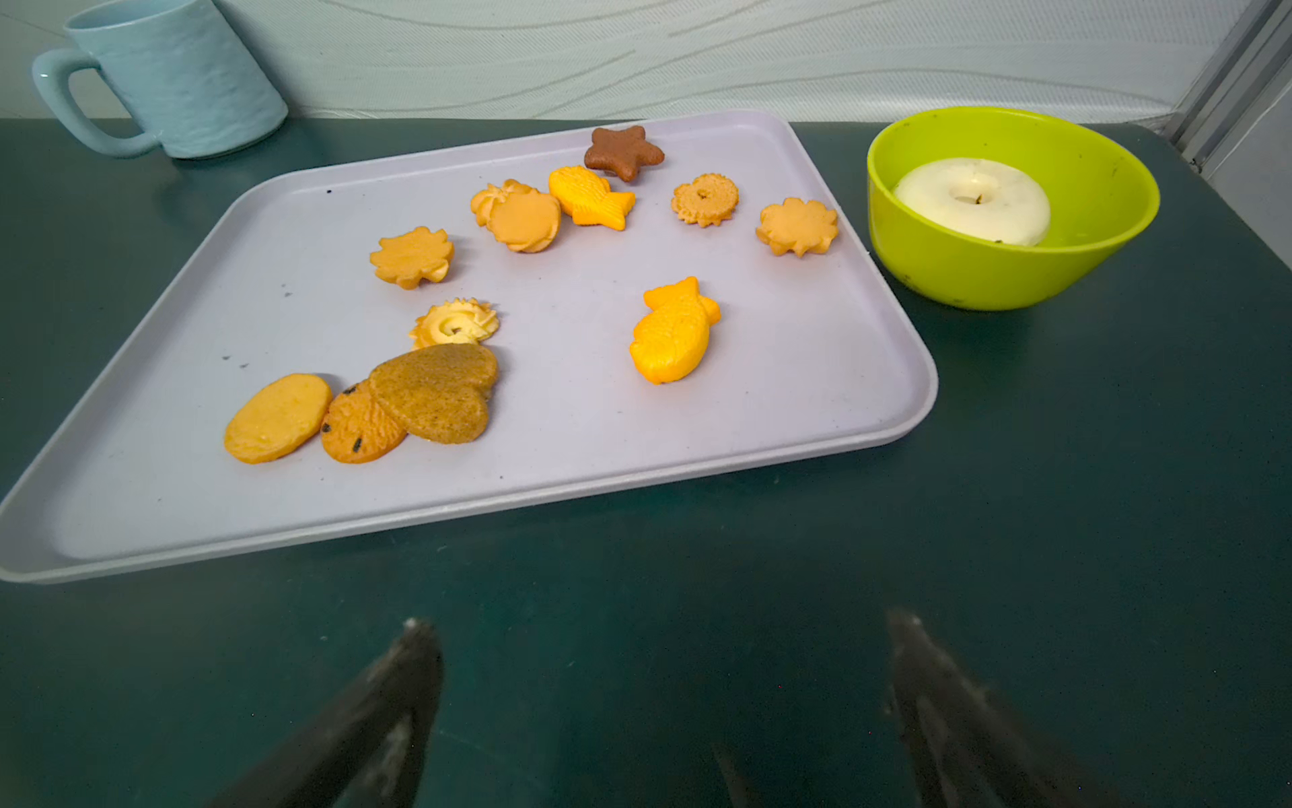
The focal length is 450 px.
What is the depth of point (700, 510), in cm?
17.8
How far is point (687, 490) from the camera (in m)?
0.183
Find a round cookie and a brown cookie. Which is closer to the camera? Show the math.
Round cookie: at (361, 433), depth ~ 19.8 cm
Brown cookie: at (621, 153), depth ~ 30.9 cm
Comparison: 19.8 < 30.9
Closer: round cookie
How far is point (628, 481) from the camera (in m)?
0.176
